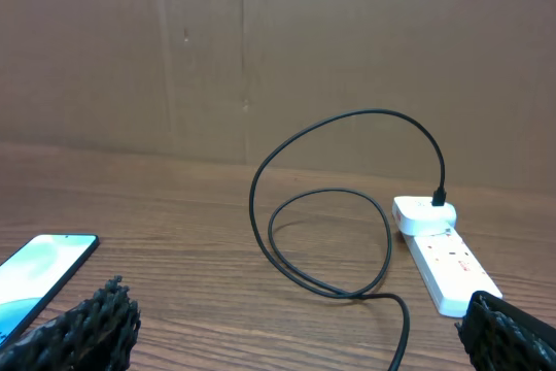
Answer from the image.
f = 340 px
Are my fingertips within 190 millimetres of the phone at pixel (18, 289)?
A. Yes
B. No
B
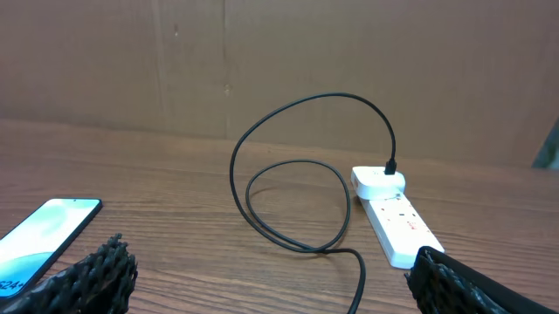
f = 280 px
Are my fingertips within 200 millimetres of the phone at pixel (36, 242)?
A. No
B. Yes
A
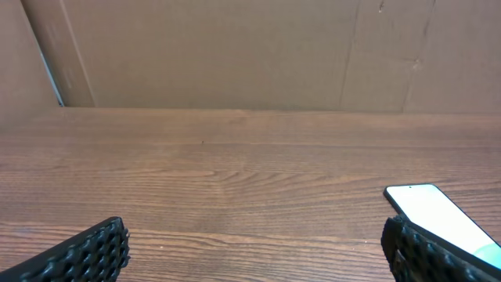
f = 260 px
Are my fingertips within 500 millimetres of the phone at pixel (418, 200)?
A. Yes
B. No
A
